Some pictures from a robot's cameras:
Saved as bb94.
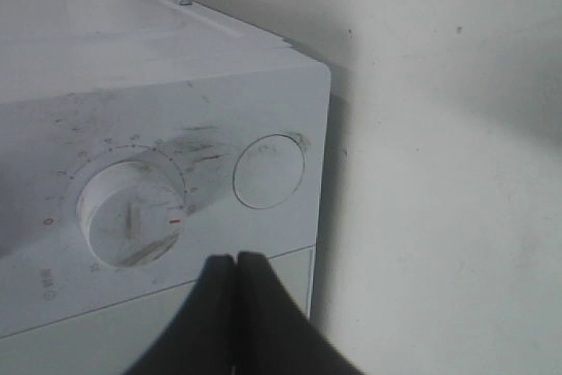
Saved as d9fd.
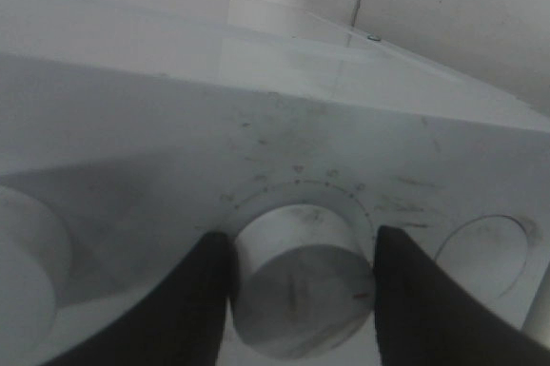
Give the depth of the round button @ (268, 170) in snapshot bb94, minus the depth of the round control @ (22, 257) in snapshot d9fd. 13 cm.
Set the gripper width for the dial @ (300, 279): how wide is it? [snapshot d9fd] 3 cm.
